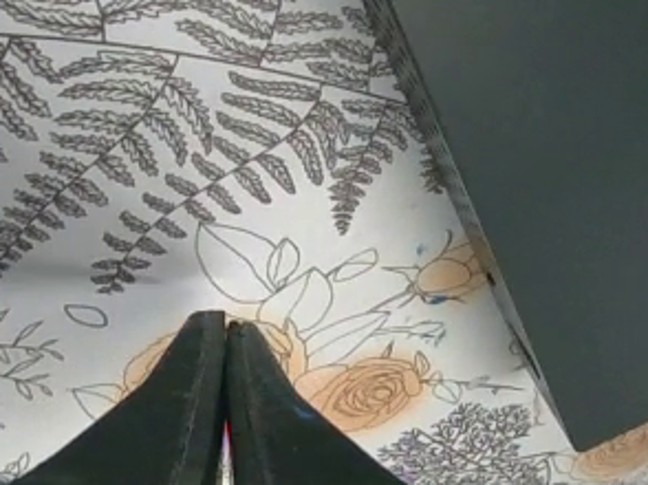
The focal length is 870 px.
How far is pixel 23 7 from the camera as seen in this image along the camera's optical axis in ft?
0.370

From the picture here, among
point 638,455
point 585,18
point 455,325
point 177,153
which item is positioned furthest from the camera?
point 638,455

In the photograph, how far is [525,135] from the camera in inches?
4.96

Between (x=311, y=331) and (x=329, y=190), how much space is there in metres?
0.037

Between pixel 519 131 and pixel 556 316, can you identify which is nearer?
pixel 519 131

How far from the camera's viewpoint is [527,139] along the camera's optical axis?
12.7cm

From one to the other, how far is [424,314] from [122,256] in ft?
0.233

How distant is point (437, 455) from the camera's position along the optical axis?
0.763 feet

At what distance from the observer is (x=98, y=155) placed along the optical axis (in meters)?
0.133

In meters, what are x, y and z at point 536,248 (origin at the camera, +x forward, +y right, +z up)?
(0.144, 0.034, -0.001)

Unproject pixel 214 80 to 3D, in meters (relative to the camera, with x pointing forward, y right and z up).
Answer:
(0.132, -0.017, 0.025)

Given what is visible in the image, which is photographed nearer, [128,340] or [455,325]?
[128,340]

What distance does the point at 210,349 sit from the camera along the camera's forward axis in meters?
0.123

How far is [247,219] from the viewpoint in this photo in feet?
0.503

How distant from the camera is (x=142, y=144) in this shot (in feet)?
0.441

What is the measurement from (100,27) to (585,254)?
8.7cm

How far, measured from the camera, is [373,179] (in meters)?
0.158

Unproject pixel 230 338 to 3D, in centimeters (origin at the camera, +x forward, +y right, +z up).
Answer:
(13.1, -1.4, -1.4)

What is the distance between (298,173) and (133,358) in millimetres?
51

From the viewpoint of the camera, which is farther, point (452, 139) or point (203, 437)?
point (452, 139)

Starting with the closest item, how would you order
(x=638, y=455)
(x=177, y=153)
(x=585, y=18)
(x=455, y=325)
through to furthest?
(x=585, y=18), (x=177, y=153), (x=455, y=325), (x=638, y=455)

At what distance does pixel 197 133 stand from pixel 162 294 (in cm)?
3.6
